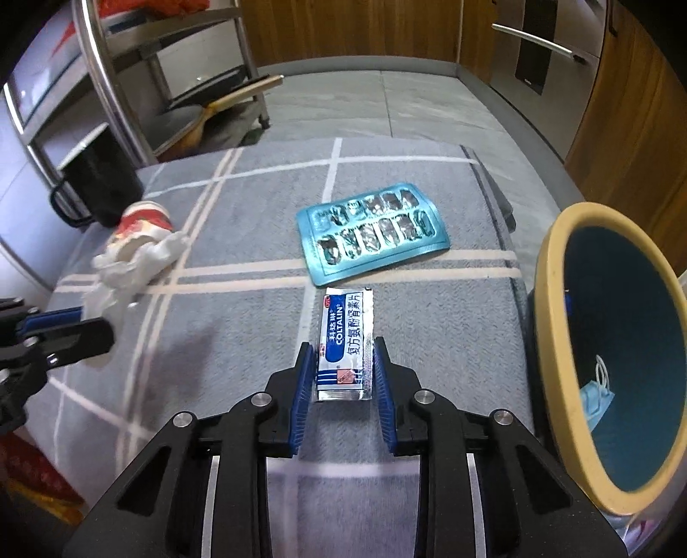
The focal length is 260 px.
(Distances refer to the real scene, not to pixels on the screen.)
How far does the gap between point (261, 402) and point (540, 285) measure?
0.494 ft

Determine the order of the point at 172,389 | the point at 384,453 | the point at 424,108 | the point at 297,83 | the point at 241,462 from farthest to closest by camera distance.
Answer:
the point at 297,83
the point at 424,108
the point at 172,389
the point at 384,453
the point at 241,462

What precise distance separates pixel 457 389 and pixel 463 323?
3.9 centimetres

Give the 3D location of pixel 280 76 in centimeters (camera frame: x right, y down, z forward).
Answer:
(-15.2, -49.3, 47.1)

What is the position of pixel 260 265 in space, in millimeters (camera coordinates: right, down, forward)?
(-59, -13, 181)

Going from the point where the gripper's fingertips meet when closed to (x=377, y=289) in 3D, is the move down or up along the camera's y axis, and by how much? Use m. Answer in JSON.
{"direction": "up", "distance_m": 0.033}

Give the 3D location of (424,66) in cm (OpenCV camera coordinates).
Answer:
(44.9, -122.1, 105.5)

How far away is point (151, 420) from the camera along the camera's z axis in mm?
124

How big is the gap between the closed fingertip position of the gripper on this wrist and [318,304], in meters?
0.043

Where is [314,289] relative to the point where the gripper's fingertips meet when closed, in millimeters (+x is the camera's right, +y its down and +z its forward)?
(-20, -33, 37)

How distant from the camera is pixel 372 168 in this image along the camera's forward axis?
0.224m

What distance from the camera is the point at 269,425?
0.231 ft

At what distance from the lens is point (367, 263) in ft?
0.545

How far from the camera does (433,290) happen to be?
15.7cm

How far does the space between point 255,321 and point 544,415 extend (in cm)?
18.6

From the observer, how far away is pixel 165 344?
154 millimetres

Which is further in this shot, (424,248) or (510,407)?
(424,248)

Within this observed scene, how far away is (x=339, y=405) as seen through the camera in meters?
0.127

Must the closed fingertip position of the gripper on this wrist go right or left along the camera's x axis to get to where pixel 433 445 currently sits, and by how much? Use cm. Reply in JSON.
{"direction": "right", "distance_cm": 2.3}

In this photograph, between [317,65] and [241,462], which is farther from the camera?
[317,65]

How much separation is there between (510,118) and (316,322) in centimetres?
100.5

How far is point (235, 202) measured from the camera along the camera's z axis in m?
0.220

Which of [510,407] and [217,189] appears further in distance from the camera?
[217,189]

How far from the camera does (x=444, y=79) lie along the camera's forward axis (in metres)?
1.042

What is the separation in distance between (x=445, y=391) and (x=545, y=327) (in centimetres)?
6.4

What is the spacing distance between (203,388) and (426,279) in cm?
15.5

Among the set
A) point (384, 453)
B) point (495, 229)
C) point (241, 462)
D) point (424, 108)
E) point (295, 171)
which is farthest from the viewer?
point (424, 108)
